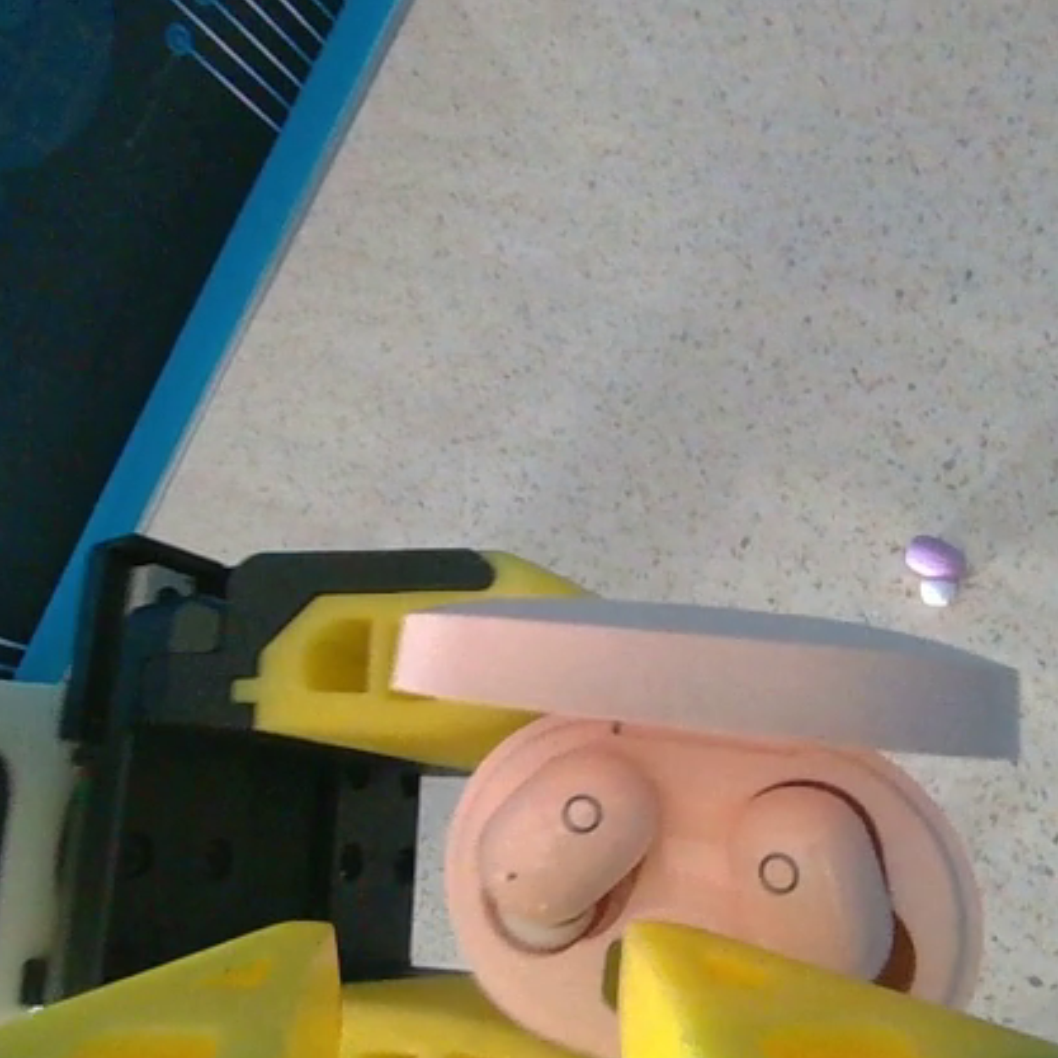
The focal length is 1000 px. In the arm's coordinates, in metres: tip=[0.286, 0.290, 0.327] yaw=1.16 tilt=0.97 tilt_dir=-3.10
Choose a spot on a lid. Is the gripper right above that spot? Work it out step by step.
Lid: pixel (648, 663)
Where the gripper would land: (581, 975)
Offset right in the picture ≈ 0.022 m
Offset up in the picture ≈ 0.025 m
Picture right, in the arm's axes = (cos(yaw), sin(yaw)) = (cos(1.16), sin(1.16)) = (0.399, 0.917)
Picture up, in the arm's axes = (-sin(yaw), cos(yaw)) = (-0.917, 0.399)
Move = offset right · picture right + offset up · picture up = 0.022 · (0.399, 0.917) + 0.025 · (-0.917, 0.399) = (-0.014, 0.030) m
Target = tip + move = (0.286, 0.290) + (-0.014, 0.030) = (0.272, 0.320) m
Distance to move = √((-0.014)² + 0.030²) = 0.033 m
Lined up (within 0.02 m)? 0.033 ≥ 0.02, so no
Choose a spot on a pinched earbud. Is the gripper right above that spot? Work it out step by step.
Pinched earbud: pixel (574, 828)
Where the gripper would land: (581, 975)
Offset right in the picture ≈ 0.004 m
Offset up in the picture ≈ 0.015 m
Picture right, in the arm's axes = (cos(yaw), sin(yaw)) = (cos(1.16), sin(1.16)) = (0.399, 0.917)
Picture up, in the arm's axes = (-sin(yaw), cos(yaw)) = (-0.917, 0.399)
Move = offset right · picture right + offset up · picture up = 0.004 · (0.399, 0.917) + 0.015 · (-0.917, 0.399) = (-0.012, 0.010) m
Target = tip + move = (0.286, 0.290) + (-0.012, 0.010) = (0.274, 0.300) m
Distance to move = √((-0.012)² + 0.010²) = 0.016 m
Lined up (within 0.02 m)? 0.016 < 0.02, so yes
